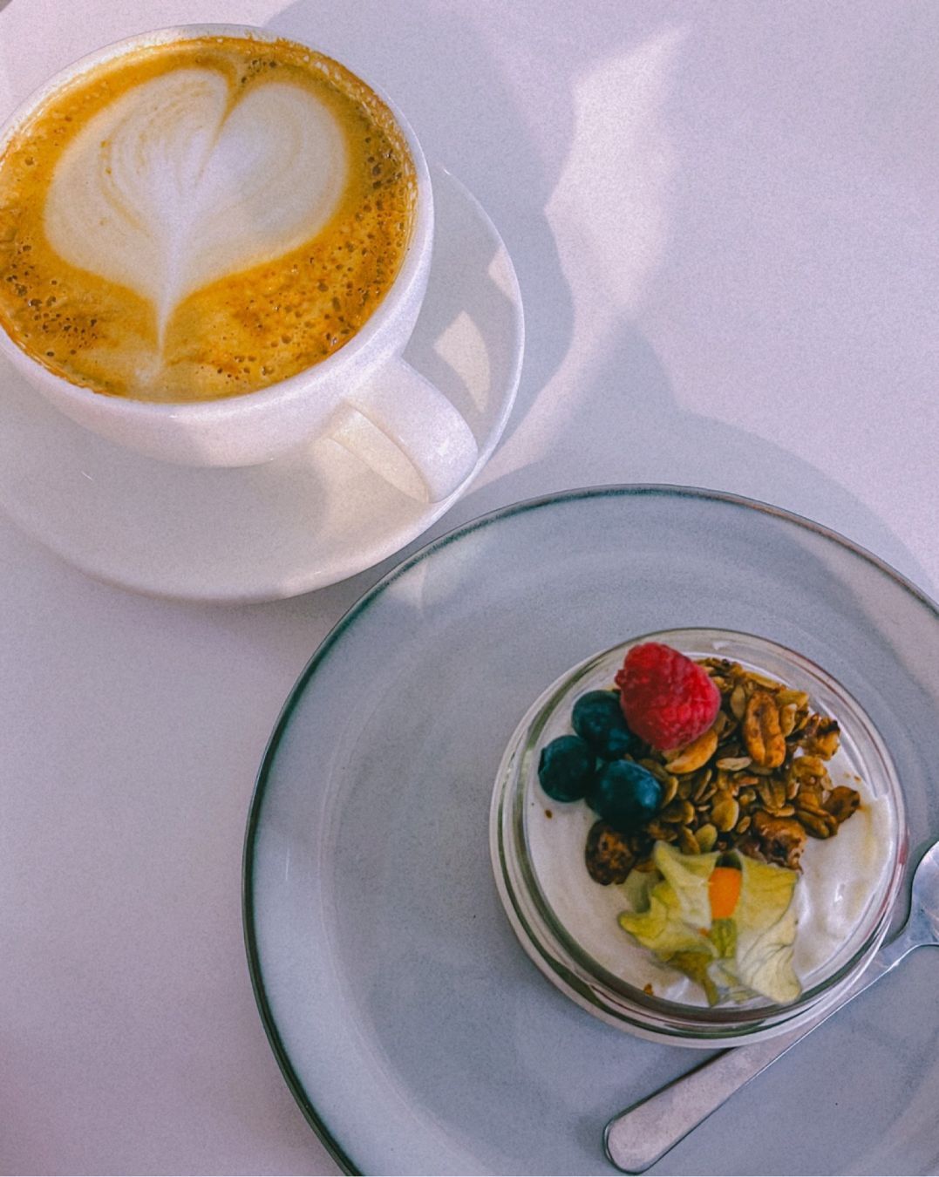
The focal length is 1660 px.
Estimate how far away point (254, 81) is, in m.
0.384
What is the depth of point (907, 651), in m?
0.378
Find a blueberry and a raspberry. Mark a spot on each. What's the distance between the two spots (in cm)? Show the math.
Blueberry: pixel (625, 794), depth ≈ 33.3 cm
Raspberry: pixel (666, 696), depth ≈ 33.2 cm
Offset across the image ≈ 2.2 cm
Depth offset = 33.3 - 33.2 = 0.1 cm
Total distance = √(offset across the image² + depth offset²) = √(2.2² + 0.1²) = 2.2 cm
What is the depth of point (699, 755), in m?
0.340
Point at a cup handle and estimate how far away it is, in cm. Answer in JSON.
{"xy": [408, 432], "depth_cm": 35.3}
